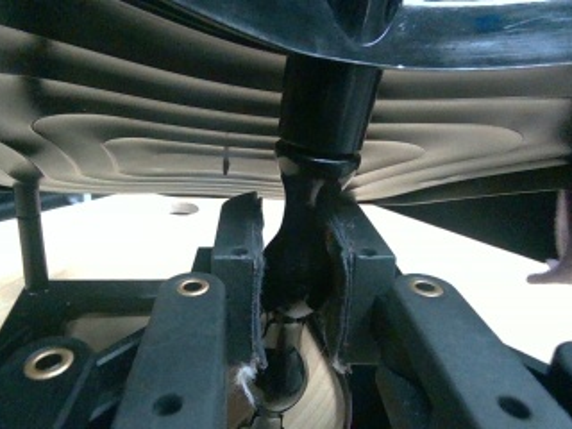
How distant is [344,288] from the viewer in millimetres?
81

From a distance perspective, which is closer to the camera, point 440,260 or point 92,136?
point 92,136

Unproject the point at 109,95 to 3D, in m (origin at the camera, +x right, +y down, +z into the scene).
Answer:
(-0.039, -0.026, 0.082)

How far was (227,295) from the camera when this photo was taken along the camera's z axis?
79mm

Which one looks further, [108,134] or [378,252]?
[108,134]

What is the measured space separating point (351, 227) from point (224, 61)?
0.04 metres

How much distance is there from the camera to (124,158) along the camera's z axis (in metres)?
0.15

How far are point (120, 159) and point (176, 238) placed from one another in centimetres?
28.3

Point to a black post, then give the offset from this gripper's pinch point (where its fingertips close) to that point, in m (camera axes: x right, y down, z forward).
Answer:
(319, 117), offset (0.007, -0.026, -0.038)

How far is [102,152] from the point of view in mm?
141

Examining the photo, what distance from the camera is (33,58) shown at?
0.07 meters

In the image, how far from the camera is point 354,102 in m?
0.07

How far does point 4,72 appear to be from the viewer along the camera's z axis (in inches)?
2.71

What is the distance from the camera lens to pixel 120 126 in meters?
0.10

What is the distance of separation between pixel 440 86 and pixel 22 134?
4.29 inches

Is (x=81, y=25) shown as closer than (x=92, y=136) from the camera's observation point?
Yes

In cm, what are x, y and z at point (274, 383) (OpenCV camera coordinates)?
(-0.3, 4.6, 10.5)
